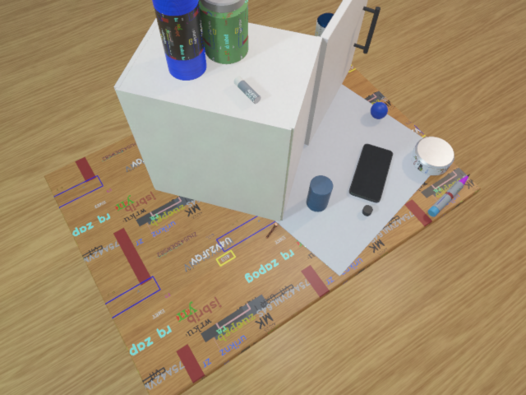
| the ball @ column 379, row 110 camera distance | 3 ft |
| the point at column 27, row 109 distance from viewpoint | 7 ft |
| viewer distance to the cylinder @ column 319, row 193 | 3 ft |
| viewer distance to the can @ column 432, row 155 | 3 ft |
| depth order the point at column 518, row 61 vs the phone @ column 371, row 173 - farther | the point at column 518, row 61 |
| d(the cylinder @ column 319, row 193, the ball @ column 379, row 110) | 1 ft |
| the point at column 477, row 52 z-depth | 7 ft |
